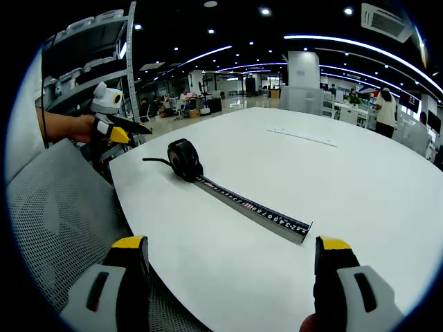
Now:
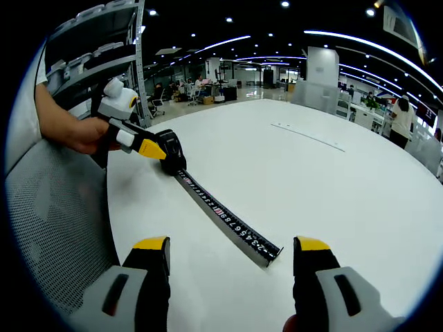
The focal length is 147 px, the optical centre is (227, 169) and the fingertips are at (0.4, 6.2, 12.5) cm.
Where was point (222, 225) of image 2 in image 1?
[255, 216]
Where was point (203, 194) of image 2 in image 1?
[229, 194]
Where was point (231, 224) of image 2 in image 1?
[263, 214]
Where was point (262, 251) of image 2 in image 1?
[295, 230]
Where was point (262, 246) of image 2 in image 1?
[294, 226]
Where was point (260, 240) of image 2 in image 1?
[291, 221]
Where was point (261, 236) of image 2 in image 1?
[292, 218]
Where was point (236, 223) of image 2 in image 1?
[267, 212]
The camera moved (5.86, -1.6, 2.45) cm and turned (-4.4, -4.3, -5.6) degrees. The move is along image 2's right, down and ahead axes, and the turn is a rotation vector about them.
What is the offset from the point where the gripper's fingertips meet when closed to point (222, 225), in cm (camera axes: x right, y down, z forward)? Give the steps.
In image 1: (255, 216)
Lens distortion: small
Without the rotation = (255, 216) rotated by (4.4, 4.3, 5.6) degrees = (262, 207)
Parallax in x = 262 - 222 = 40 px
Pixels from centre = 262 - 227 = 35 px
Depth = (focal length × move right - pixels from centre × move ahead) / parallax = (147 × 5.86 - 35 × 2.45) / 40 = (861.42 - 85.75) / 40 = 775.67 / 40 = 19.4 cm
Right of the camera ≈ -0.7 cm
Down from the camera ≈ 7.7 cm
Offset = (right, down, depth) - fingertips = (-0.7, 7.7, 19.4) - (0.4, 6.2, 12.5) = (-1.1, 1.5, 6.9) cm
Between the fingers? no
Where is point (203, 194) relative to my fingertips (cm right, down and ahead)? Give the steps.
In image 1: (229, 194)
Lens distortion: small
Without the rotation = (229, 194) rotated by (4.4, 4.3, 5.6) degrees = (238, 183)
Parallax in x = 238 - 203 = 35 px
Pixels from centre = 238 - 227 = 11 px
Depth = (focal length × move right - pixels from centre × move ahead) / parallax = (147 × 5.86 - 11 × 2.45) / 35 = (861.42 - 26.95) / 35 = 834.47 / 35 = 23.8 cm
Right of the camera = (x - centre x) × depth / focal length = (203 - 227) × 23.8 / 147 = -3.9 cm
Down from the camera = (y - centre y) × depth / focal length = (194 - 169) × 23.8 / 147 = 4.0 cm
Offset = (right, down, depth) - fingertips = (-3.9, 4.0, 23.8) - (0.4, 6.2, 12.5) = (-4.3, -2.2, 11.3) cm
Between the fingers? no
